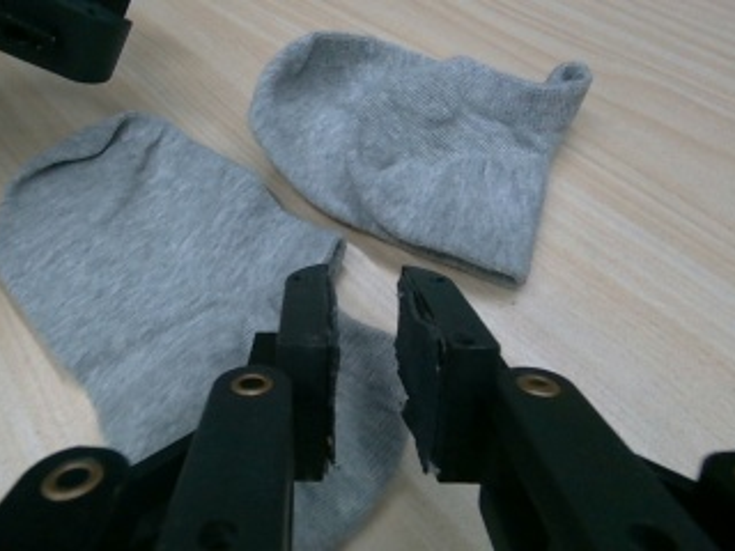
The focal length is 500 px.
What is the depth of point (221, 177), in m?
0.161
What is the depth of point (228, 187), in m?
0.157
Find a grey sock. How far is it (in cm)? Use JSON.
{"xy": [412, 138], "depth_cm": 16.0}
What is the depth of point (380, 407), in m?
0.106
